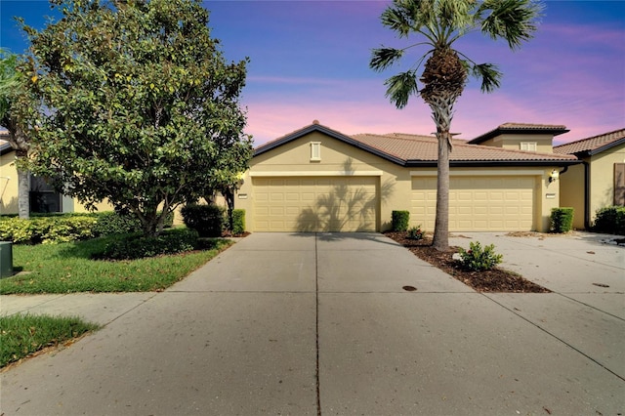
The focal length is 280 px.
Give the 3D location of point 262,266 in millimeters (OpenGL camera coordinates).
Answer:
(-1217, -1406, -6754)

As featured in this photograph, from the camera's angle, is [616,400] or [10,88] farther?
[10,88]

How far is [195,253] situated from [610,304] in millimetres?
8827

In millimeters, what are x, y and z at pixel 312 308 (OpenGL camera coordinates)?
(7, -1501, -4188)

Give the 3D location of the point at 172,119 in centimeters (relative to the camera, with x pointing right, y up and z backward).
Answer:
(-336, 212, -669)

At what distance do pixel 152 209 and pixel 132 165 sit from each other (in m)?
1.25

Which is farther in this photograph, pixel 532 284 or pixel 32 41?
pixel 32 41

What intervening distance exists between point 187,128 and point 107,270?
3.62 metres

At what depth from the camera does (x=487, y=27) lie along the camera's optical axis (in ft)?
25.4

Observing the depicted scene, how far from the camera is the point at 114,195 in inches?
291

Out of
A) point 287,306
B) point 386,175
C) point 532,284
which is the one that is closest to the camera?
point 287,306

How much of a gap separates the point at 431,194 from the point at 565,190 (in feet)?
24.8

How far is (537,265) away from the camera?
6781 millimetres

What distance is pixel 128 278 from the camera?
550cm

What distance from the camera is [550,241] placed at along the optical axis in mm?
10070

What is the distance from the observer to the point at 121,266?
6.42 m

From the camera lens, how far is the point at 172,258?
24.0 ft

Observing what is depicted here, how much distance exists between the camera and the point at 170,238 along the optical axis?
26.3 feet

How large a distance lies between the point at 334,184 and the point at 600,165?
40.8 ft

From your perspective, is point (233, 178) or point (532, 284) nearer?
point (532, 284)

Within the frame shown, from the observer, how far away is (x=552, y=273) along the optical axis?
6020 millimetres

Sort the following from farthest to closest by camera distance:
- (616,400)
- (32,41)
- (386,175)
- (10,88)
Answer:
1. (386,175)
2. (10,88)
3. (32,41)
4. (616,400)

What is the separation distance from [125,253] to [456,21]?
10.6 meters
